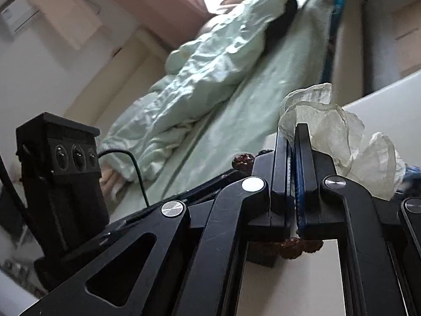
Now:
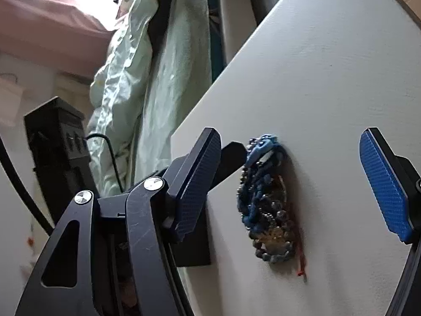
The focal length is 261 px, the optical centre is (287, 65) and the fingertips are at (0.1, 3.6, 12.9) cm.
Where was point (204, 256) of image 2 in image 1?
[271, 259]
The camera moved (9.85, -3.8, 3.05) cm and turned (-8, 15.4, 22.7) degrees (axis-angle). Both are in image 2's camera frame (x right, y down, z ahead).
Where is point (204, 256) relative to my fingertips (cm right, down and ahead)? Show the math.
Match in image 1: (271, 259)
Lens distortion: too large to triangulate
Depth ≈ 24.9 cm
Right of the camera ≈ -10.3 cm
Down from the camera ≈ 23.7 cm
Offset = (right, down, depth) - fingertips = (-10.3, 23.7, 24.9) - (0.1, 3.6, 12.9) = (-10.4, 20.1, 12.0) cm
Between the fingers? no
